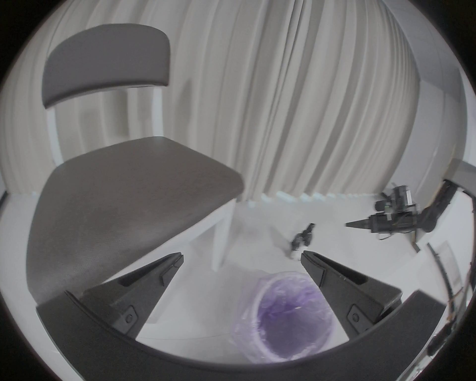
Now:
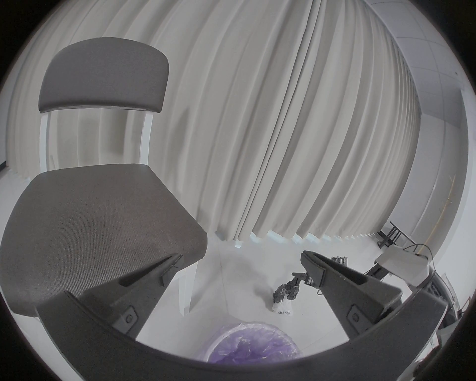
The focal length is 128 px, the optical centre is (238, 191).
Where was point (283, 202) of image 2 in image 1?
[289, 161]
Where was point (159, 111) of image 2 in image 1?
[166, 84]
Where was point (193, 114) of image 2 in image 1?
[197, 85]
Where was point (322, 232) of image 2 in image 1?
[327, 190]
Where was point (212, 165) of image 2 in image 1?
[220, 132]
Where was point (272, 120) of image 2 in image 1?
[272, 83]
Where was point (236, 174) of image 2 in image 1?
[243, 138]
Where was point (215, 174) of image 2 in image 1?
[224, 140]
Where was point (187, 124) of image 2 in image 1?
[192, 96]
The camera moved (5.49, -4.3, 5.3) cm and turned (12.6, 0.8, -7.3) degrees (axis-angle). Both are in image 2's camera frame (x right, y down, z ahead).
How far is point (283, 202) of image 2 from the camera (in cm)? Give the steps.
Match in image 1: (289, 161)
Lens distortion: small
Corrected for the turn = (289, 161) rotated by (-12.6, -0.8, 7.3) degrees = (287, 196)
Shift in y = 196 - 202 = -6 px, too small to triangulate
Depth by eye ≈ 74.1 cm
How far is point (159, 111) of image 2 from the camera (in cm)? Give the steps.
Match in image 1: (166, 84)
Lens distortion: too large to triangulate
Depth by eye ≈ 31.4 cm
